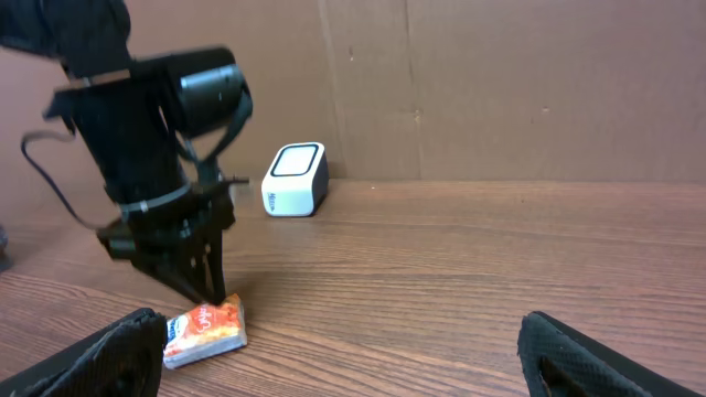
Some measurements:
For the fingertips to be even with the small orange packet, the arm must advance 17.9 centimeters.
The up/down move of the end effector in its own frame that lines it up with the small orange packet is 18.2 centimeters down.
Compared with the fingertips, the small orange packet sits off to the side by 13.5 centimeters left.
